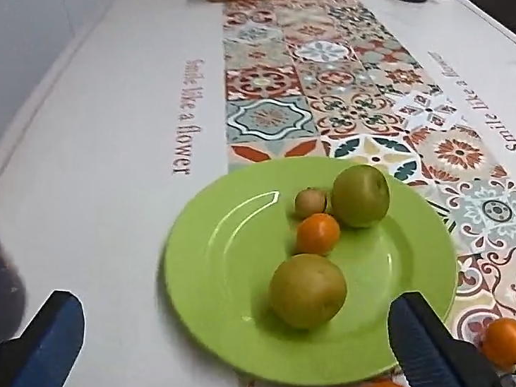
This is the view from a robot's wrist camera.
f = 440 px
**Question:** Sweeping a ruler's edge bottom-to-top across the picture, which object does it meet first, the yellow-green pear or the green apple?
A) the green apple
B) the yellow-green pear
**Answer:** B

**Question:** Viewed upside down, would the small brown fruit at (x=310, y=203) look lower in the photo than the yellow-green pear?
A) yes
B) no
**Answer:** A

